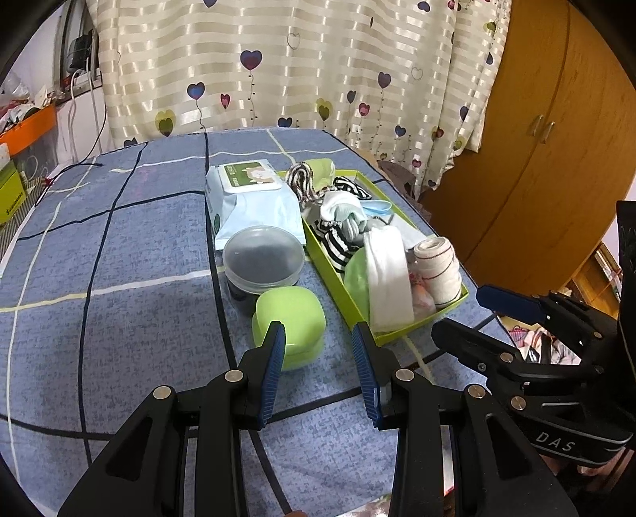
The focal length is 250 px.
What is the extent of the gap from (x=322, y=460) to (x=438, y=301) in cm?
20.3

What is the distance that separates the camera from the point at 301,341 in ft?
0.516

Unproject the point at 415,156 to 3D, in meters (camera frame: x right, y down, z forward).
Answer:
(0.418, -0.464, 0.890)

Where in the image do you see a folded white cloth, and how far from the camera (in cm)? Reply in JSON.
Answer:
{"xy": [388, 275], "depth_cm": 23.1}

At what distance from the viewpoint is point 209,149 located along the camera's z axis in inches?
17.65

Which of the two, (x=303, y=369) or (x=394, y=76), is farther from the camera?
(x=394, y=76)

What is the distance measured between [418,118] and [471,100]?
248 mm

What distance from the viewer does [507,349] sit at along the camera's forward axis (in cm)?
8.7

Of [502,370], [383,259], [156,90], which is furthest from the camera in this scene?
[156,90]

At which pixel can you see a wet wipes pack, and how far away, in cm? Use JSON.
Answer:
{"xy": [251, 199], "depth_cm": 23.5}

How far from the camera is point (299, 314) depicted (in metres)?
0.169

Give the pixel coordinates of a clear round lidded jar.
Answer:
(262, 259)

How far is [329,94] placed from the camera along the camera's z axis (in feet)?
2.027

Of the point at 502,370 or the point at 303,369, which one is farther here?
the point at 303,369

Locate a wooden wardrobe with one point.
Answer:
[549,159]

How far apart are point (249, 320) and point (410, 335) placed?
166 millimetres

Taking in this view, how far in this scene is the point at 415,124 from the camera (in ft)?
2.598

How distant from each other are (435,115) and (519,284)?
0.759 metres

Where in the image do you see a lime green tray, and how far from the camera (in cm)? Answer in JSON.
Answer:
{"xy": [338, 284], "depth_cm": 23.3}

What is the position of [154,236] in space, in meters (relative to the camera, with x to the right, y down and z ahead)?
(-0.209, -0.040, 0.264)

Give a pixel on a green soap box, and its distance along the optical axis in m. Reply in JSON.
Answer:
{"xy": [290, 318], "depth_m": 0.166}

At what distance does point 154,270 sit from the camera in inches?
9.10

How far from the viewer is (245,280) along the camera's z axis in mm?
182
